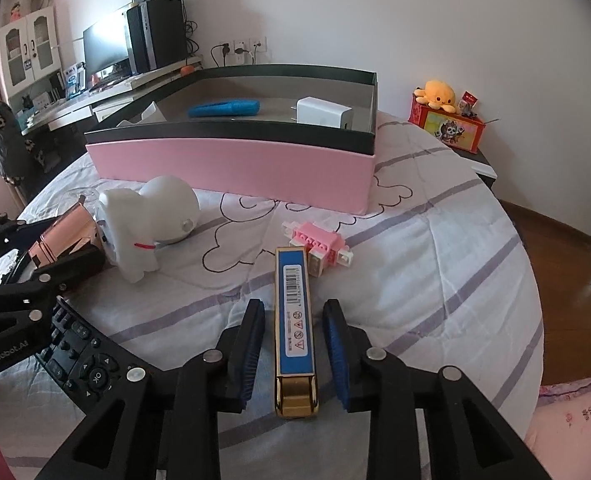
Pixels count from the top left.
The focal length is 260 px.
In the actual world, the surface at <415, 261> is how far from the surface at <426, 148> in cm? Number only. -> 16.4
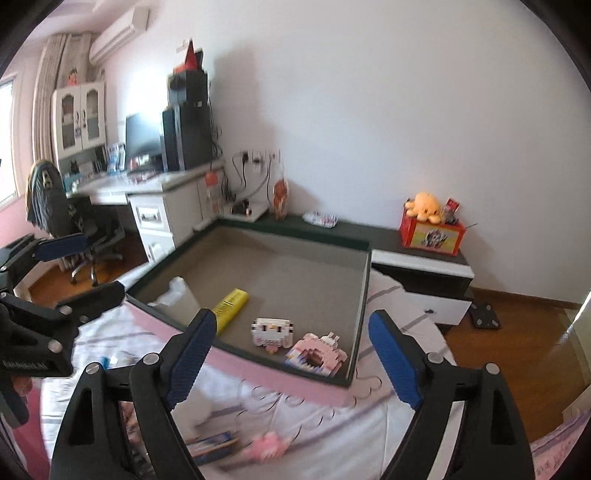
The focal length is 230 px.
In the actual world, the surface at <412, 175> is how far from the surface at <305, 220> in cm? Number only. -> 65.6
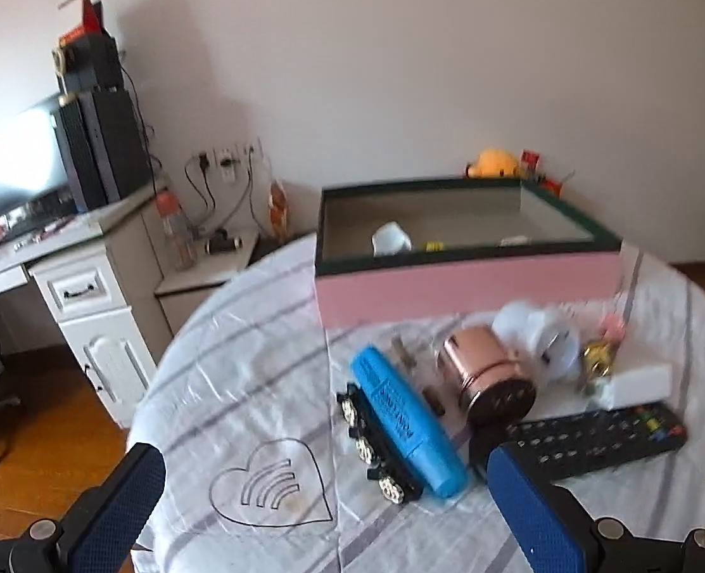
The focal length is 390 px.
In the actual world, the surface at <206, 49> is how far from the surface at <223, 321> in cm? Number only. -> 123.6
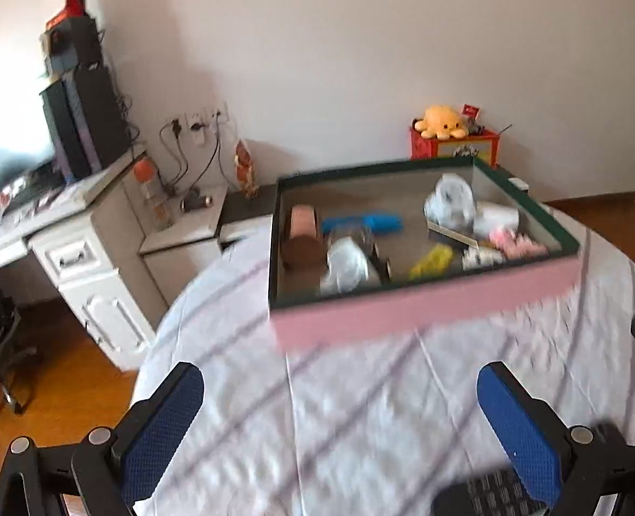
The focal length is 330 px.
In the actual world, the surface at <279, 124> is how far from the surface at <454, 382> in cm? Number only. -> 122.1
